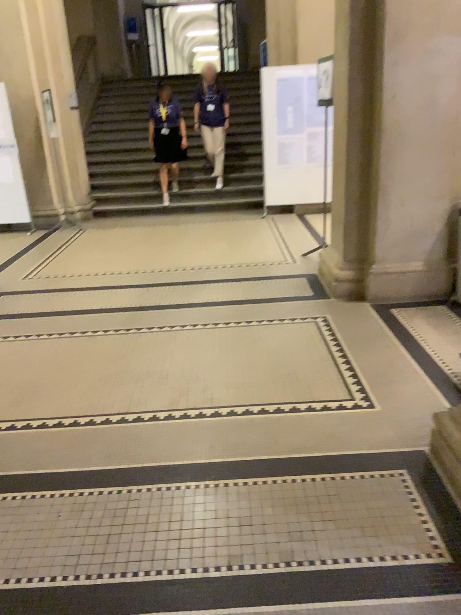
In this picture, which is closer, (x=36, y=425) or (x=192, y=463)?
(x=192, y=463)

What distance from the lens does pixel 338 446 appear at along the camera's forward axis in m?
2.31

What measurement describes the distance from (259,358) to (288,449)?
935 millimetres

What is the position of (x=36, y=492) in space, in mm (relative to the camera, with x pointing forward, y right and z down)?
(2131, -805, 797)

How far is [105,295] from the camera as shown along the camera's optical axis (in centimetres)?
448

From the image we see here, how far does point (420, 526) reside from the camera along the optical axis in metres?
1.83

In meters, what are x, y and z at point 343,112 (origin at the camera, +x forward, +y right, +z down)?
(3.78, 0.84, -1.38)

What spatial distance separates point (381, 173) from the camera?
3670 mm

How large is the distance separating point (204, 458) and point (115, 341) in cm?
151

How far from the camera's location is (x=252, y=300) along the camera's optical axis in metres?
4.18

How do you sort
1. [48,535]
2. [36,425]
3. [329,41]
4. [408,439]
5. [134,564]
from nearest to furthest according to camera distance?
1. [134,564]
2. [48,535]
3. [408,439]
4. [36,425]
5. [329,41]

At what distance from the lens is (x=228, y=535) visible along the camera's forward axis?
6.08 feet

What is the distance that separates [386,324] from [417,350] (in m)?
0.44

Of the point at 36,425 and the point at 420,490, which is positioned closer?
the point at 420,490

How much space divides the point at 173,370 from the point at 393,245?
1.92 meters

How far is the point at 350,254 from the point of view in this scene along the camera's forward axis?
159 inches

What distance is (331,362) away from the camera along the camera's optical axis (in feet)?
10.1

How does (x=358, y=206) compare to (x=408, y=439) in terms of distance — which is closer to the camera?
(x=408, y=439)

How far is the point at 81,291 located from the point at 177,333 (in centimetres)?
140

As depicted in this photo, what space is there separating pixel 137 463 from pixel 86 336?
1.59m

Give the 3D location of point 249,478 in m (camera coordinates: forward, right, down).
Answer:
(2.14, 0.08, 0.74)

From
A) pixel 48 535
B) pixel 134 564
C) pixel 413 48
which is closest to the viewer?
pixel 134 564

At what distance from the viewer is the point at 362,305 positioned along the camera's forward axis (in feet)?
12.9
